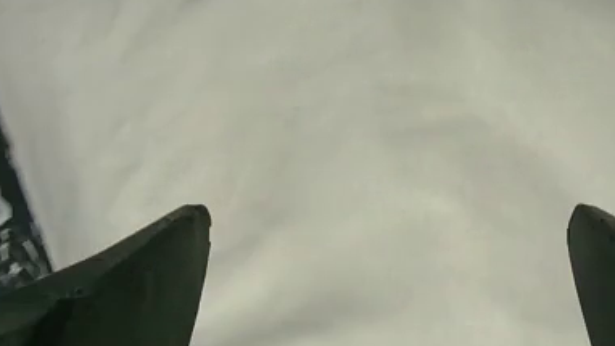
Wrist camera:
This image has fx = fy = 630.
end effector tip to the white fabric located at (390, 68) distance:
20.9 centimetres
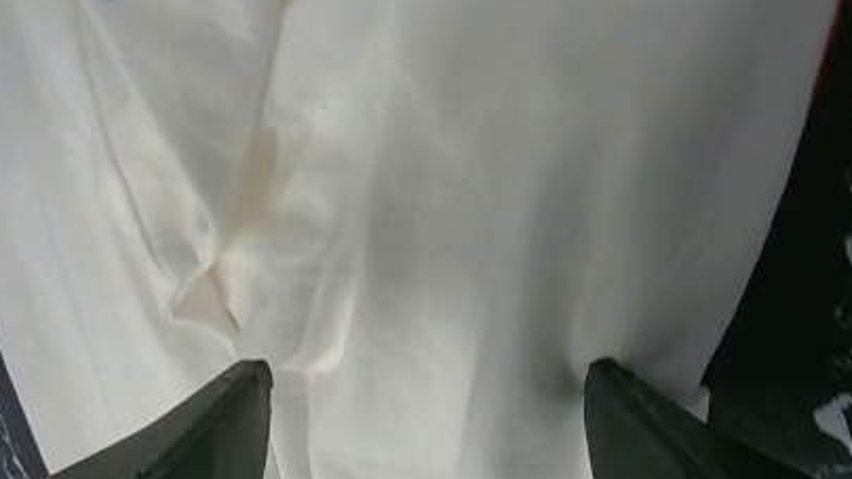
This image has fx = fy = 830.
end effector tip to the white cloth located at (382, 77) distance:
5.4 centimetres
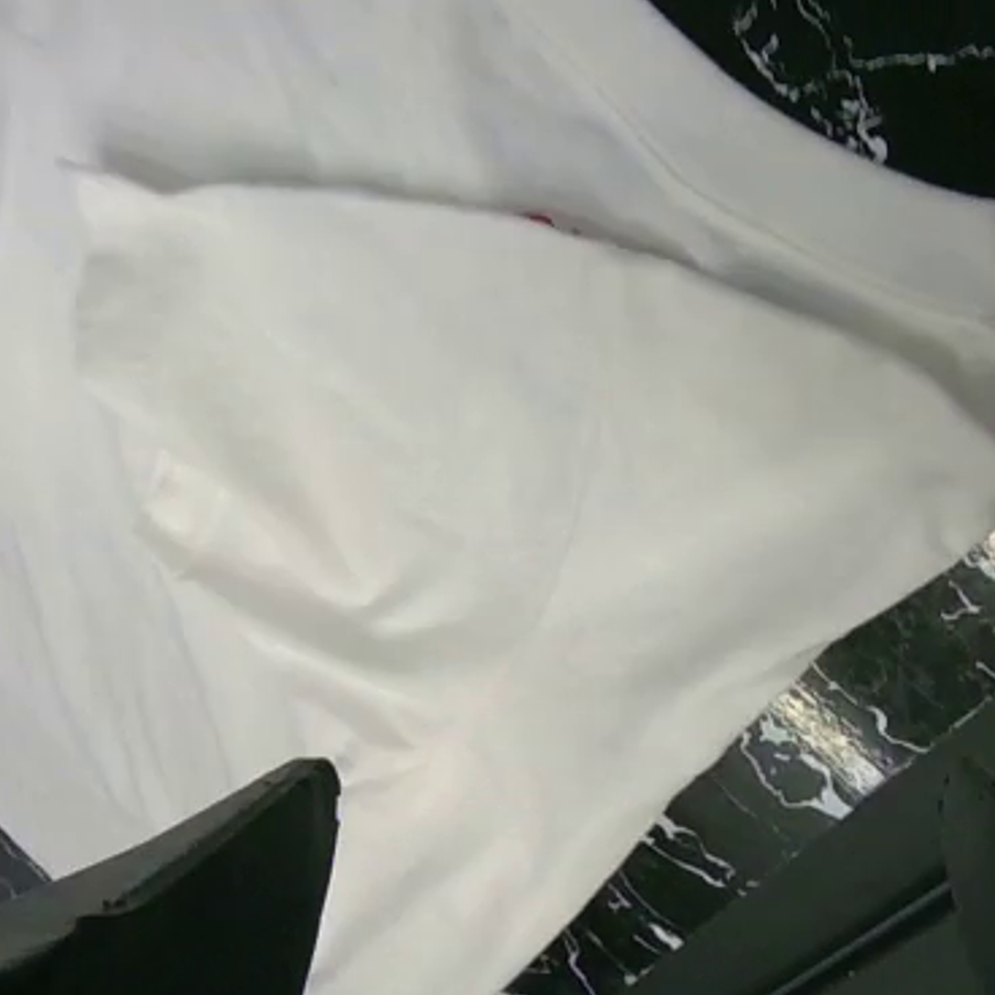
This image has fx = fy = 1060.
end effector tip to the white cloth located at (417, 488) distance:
22.6 centimetres
